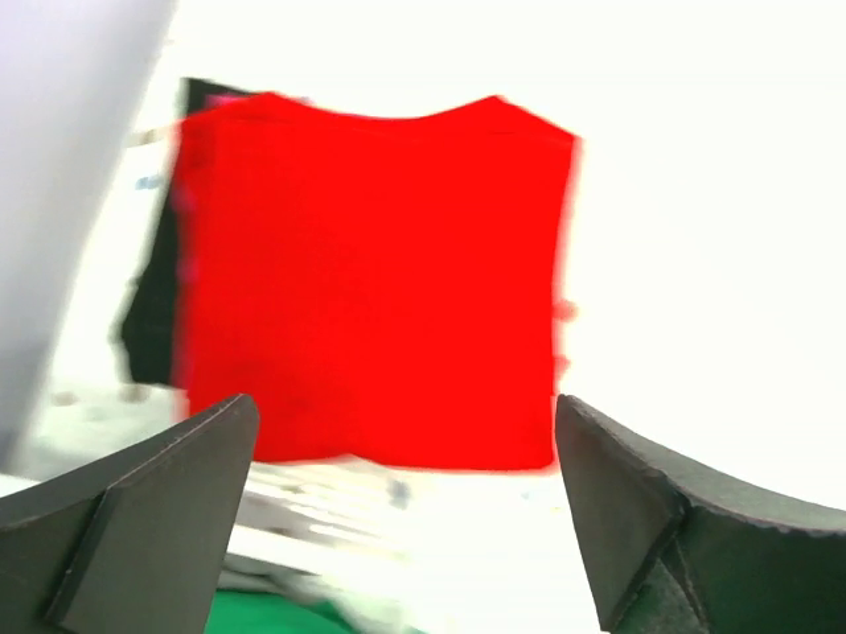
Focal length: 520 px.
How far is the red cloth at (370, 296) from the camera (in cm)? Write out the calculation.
Physical span: about 22.2 cm
Endpoints: (365, 458), (377, 120)
Apparent span = sqrt((377 - 365)^2 + (458 - 120)^2) = 338 px
Depth = focal length * physical span / apparent span = 520 * 22.2 / 338 = 34.2 cm
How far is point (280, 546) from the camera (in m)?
0.309
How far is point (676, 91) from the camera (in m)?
0.412
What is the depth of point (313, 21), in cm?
39.4
